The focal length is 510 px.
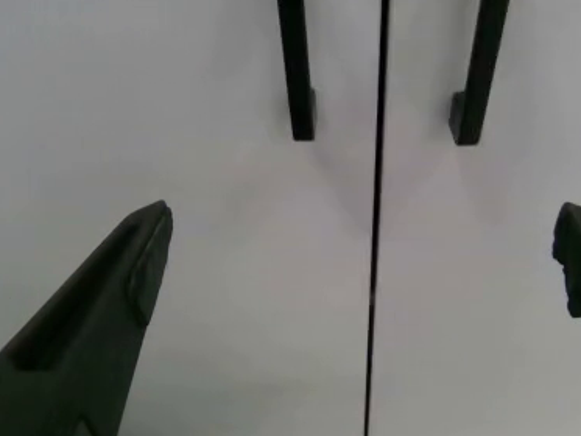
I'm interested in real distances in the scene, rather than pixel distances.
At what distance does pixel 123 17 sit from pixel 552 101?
0.700 ft

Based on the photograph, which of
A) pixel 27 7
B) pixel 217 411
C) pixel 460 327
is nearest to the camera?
pixel 27 7

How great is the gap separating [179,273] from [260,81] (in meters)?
0.165

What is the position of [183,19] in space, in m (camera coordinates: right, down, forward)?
(-0.049, -0.092, 0.243)

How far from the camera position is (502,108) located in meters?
0.258

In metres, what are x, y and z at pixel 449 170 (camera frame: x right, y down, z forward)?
(0.092, -0.027, 0.289)

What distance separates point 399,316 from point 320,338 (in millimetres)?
69

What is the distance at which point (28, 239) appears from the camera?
1.170ft

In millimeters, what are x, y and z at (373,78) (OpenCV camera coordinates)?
(42, -70, 256)

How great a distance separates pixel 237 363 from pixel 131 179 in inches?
8.12

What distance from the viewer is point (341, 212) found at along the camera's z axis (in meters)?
0.319

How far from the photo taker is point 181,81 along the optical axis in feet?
0.871

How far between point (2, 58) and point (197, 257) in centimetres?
16.1

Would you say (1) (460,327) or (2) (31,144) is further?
(1) (460,327)

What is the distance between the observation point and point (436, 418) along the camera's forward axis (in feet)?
1.605

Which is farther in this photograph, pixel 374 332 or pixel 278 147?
pixel 374 332

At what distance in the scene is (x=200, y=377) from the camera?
46.8 centimetres

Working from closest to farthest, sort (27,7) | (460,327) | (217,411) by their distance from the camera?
1. (27,7)
2. (460,327)
3. (217,411)

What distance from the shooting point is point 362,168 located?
0.295 metres

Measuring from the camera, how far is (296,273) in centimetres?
36.1

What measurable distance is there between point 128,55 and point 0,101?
0.262 ft

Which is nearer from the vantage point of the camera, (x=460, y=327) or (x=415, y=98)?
(x=415, y=98)

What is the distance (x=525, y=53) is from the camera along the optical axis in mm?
237
